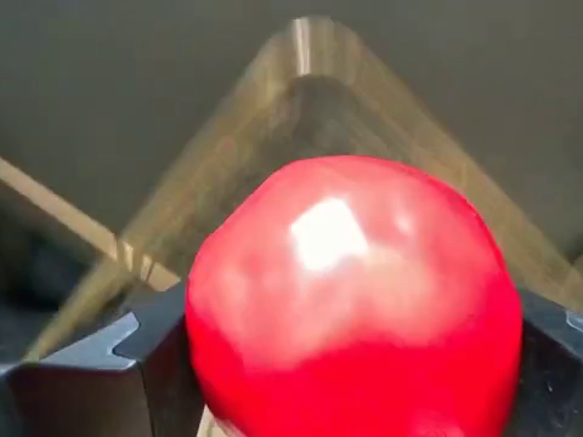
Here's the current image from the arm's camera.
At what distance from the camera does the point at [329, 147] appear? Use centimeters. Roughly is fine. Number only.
28
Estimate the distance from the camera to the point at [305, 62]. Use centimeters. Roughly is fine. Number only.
26
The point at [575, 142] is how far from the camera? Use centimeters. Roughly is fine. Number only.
28
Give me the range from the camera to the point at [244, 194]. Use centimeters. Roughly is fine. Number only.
30
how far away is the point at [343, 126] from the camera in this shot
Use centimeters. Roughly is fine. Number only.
28
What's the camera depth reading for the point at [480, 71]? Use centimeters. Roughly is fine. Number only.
26
